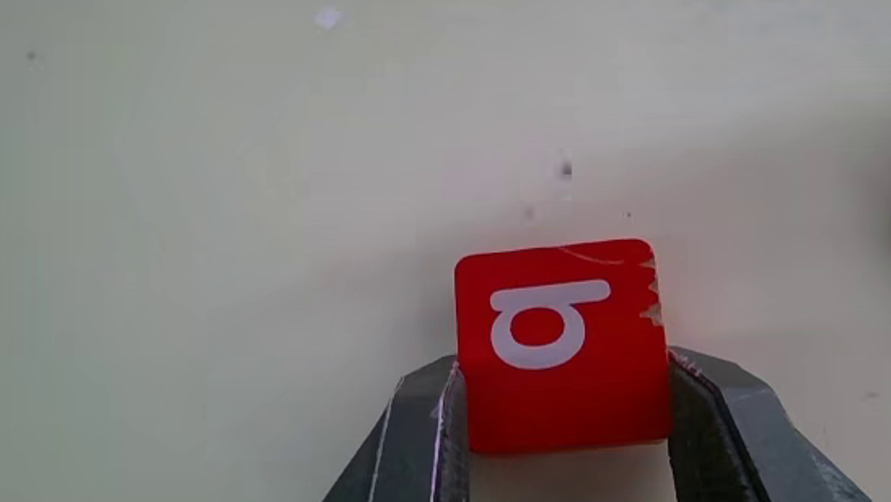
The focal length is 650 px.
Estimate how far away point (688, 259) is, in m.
0.113
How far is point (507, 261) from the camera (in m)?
0.101
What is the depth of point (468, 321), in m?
0.099
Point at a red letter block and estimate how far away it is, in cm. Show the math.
Location: (561, 331)
Opposite edges: (459, 357), (664, 338)
Span in pixels = √((664 − 459)² + (357 − 338)²) = 206 px
Physical span ≈ 3.0 cm
Depth = focal length × physical span / span in pixels = 650 × 3.0 / 206 = 9.5 cm
